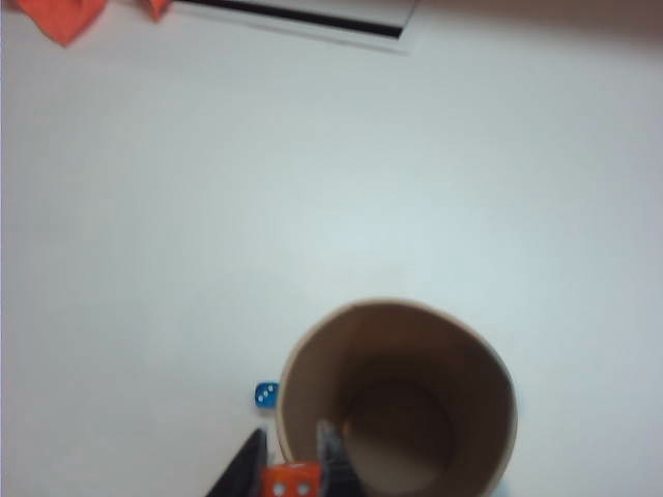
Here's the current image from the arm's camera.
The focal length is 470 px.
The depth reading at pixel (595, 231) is 27.0 centimeters.
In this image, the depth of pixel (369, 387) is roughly 23.9 centimeters.
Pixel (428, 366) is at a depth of 20.4 centimeters.
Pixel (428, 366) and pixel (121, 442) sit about 16.6 centimeters from each other.
